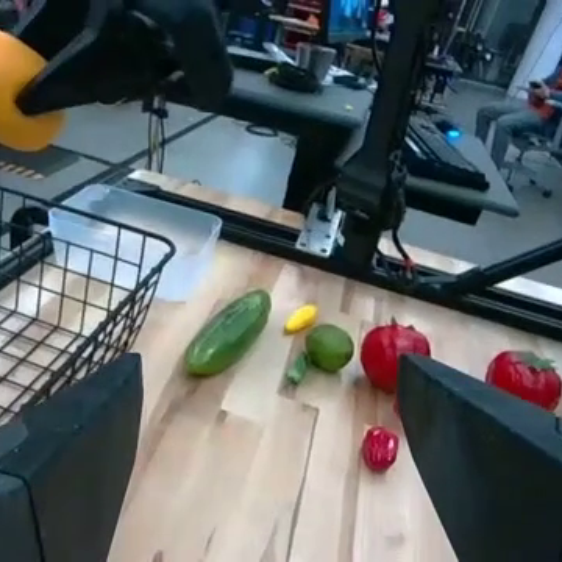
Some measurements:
Tell me the distance from the viewpoint to the green cucumber located at (227,336). (in mm)
Answer:
503mm
For a two-finger grasp, how wide is the green cucumber located at (227,336) (mm)?
Answer:
47mm
